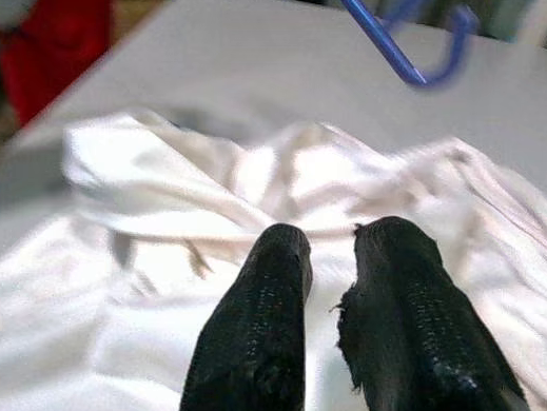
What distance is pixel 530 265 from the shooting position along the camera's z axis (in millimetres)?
309

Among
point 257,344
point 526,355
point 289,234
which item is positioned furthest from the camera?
point 526,355

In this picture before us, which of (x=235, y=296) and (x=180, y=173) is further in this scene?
(x=180, y=173)

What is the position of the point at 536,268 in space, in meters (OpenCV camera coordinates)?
(0.198, 0.047, 0.309)

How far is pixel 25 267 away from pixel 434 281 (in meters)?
0.26

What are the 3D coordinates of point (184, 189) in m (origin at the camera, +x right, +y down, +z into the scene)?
(-0.047, -0.009, 0.230)

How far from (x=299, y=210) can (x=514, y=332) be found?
0.483 feet

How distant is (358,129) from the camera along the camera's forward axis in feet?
1.55

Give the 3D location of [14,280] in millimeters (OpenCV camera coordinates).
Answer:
(-147, 43, 252)

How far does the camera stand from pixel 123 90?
19.35 inches

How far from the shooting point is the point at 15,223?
0.30 metres

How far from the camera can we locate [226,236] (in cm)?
22.6

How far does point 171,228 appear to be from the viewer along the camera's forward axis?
22.5 centimetres

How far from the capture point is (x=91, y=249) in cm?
27.2

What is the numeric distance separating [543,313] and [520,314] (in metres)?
0.02

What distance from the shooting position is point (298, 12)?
0.85 meters

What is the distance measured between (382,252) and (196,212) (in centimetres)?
16.1

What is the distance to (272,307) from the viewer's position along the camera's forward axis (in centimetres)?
6.7

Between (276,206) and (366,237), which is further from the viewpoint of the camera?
(276,206)

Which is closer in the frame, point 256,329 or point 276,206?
point 256,329

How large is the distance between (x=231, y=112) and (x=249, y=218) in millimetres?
262

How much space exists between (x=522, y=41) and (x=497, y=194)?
2.441ft

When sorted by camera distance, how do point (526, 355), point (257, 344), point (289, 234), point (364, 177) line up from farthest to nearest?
1. point (364, 177)
2. point (526, 355)
3. point (289, 234)
4. point (257, 344)
